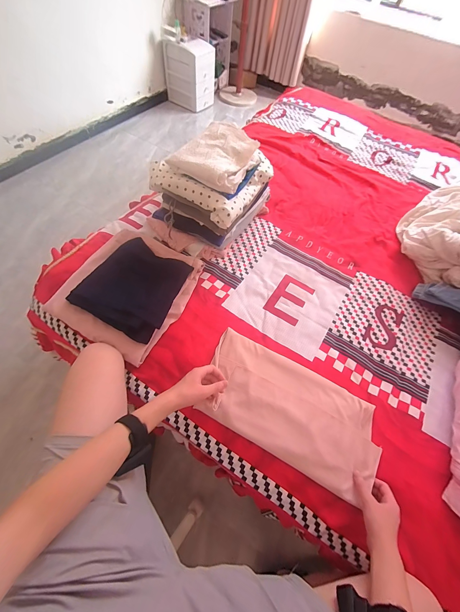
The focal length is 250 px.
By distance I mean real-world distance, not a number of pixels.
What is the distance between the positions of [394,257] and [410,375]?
0.430 metres

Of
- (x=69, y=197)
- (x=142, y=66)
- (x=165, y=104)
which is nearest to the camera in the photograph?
(x=69, y=197)

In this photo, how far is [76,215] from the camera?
4.950ft

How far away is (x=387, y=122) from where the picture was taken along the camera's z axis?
138.7cm

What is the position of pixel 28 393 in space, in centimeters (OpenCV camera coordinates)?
(-82.4, 35.9, 102.0)

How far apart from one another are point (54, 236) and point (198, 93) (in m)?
1.742

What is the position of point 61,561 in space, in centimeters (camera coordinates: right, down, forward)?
(-23.4, 35.6, 34.8)

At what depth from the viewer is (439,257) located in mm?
810

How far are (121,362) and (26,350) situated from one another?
82.3 cm

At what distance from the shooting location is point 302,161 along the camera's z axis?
113.1 centimetres

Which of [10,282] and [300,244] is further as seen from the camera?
[10,282]

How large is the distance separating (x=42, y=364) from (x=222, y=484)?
2.969 feet

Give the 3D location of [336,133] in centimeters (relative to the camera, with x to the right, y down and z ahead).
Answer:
(55.0, -89.5, 129.7)

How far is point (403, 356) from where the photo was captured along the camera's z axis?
2.364ft

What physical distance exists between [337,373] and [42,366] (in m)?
1.182

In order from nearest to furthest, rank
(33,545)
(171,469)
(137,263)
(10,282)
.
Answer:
(33,545), (137,263), (171,469), (10,282)

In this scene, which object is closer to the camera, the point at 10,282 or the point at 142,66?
the point at 10,282

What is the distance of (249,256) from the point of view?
2.780ft

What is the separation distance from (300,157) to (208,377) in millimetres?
1077

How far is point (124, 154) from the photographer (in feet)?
6.110

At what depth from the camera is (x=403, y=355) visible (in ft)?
2.368

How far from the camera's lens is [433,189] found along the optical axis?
3.698ft

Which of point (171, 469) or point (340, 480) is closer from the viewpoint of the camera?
point (340, 480)
